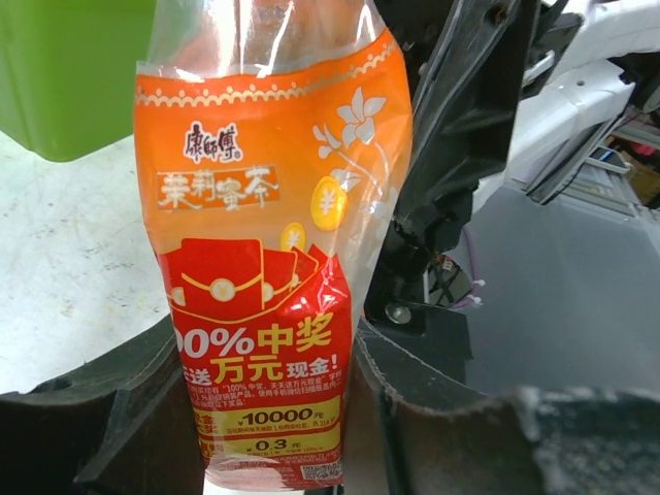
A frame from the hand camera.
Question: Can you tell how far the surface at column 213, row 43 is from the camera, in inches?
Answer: 3.1 inches

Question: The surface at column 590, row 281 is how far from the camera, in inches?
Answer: 27.1 inches

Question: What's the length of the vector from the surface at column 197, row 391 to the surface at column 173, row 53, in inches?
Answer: 2.4 inches

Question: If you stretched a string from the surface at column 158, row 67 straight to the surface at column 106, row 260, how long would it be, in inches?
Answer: 16.8 inches

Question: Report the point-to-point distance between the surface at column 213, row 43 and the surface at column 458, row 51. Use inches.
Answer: 4.7 inches

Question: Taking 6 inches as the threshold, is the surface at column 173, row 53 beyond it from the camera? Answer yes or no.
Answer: no

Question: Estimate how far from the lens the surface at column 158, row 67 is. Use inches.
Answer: 3.1 inches

